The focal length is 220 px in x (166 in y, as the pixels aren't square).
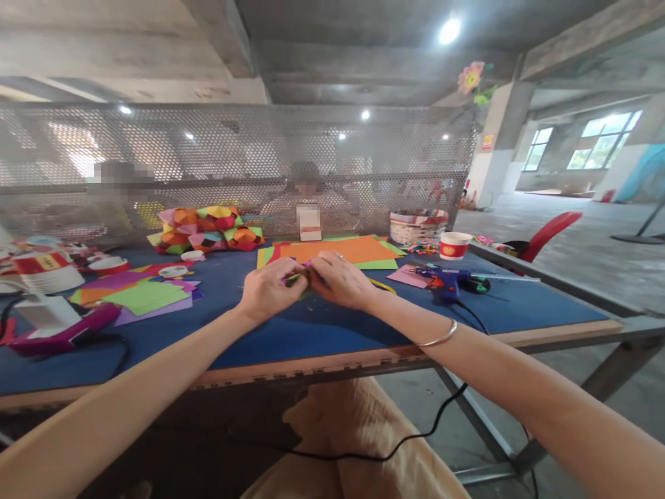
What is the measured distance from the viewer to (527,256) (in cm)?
108.2

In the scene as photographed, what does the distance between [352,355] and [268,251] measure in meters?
0.476

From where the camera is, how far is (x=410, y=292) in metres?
0.407

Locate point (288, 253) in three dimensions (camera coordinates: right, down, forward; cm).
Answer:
(-12.4, 1.5, 62.4)

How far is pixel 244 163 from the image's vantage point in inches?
247.30

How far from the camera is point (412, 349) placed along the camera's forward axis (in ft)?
0.900

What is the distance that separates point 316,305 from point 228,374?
0.167 meters

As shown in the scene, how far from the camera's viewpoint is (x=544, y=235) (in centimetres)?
106.9

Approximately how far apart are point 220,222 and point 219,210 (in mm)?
42

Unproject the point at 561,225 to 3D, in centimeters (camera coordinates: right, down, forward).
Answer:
(111.9, -15.7, 103.6)

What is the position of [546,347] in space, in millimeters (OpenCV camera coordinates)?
(299, 180, 292)

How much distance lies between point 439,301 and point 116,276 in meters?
0.727

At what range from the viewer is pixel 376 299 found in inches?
11.82

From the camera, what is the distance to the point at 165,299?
42.1 cm

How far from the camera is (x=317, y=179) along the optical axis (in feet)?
4.282

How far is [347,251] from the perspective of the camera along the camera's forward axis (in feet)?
2.001

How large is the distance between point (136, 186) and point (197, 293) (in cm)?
112.2
